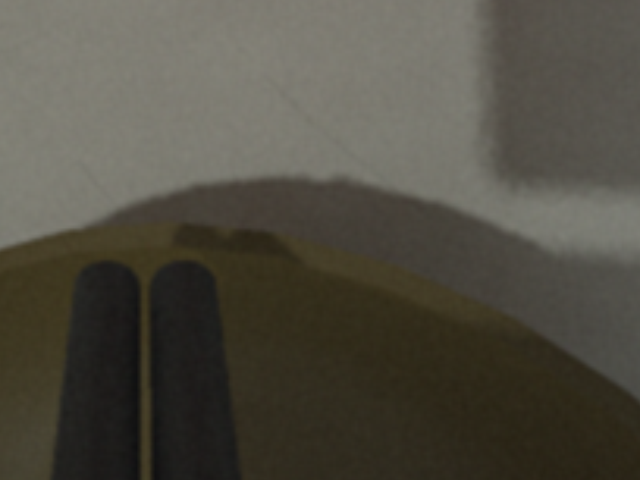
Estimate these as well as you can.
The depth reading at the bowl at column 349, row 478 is 14.9 cm.
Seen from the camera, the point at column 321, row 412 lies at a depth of 14.6 cm.
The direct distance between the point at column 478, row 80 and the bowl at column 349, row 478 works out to 7.0 cm.
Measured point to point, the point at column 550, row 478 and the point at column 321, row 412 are 3.5 cm apart.
